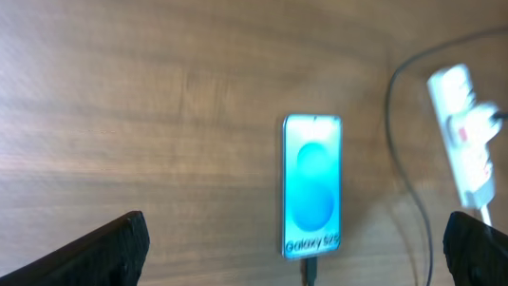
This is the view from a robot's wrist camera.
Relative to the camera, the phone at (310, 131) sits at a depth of 33.2 centimeters.
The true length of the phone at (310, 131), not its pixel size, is 14.9 centimeters.
